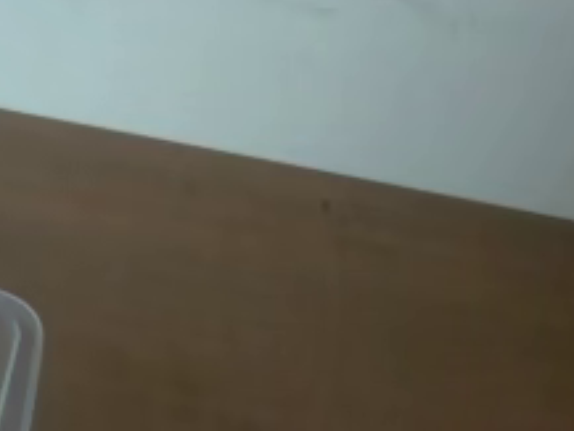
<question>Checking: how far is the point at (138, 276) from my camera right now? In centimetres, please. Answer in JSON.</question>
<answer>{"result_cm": 45.5}</answer>
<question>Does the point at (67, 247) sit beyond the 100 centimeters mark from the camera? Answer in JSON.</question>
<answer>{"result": false}</answer>
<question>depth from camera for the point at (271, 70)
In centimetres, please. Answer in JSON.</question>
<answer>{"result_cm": 61.3}</answer>
